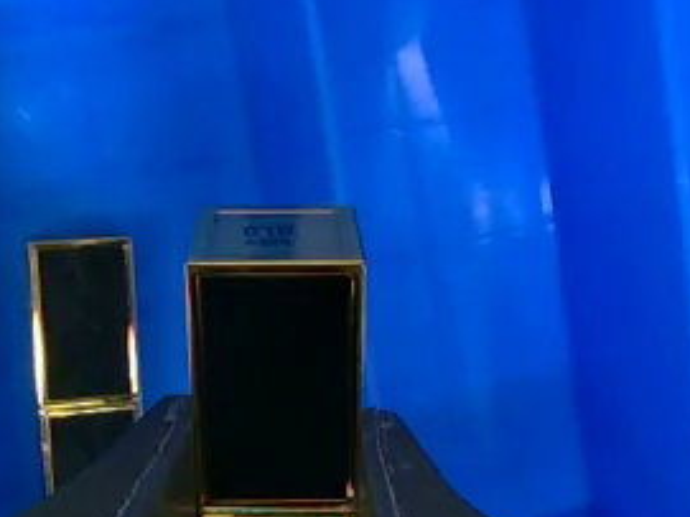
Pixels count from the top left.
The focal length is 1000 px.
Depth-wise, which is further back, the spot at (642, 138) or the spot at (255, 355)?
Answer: I think the spot at (642, 138).
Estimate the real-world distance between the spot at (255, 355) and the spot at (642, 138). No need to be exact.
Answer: My estimate is 6 in.
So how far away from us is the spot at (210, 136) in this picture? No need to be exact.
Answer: The camera is 10 in from the spot at (210, 136).
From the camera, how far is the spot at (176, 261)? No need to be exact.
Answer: 10 in.
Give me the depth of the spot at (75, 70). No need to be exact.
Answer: It's roughly 9 in from the lens.
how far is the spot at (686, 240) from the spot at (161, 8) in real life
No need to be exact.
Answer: My estimate is 5 in.
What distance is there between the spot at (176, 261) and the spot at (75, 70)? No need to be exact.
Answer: Around 2 in, point to point.
